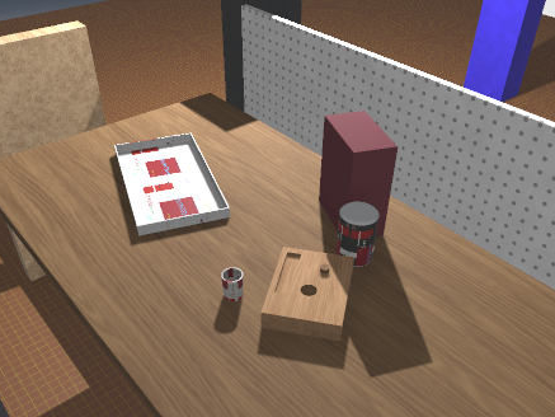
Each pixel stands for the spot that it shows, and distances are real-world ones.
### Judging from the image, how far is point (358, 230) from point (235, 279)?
24 cm

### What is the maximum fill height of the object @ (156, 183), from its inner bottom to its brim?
2 cm

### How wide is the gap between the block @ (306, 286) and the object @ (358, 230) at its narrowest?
1 cm

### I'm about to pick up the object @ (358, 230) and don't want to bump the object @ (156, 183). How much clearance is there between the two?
25 cm

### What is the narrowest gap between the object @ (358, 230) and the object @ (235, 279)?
20 cm

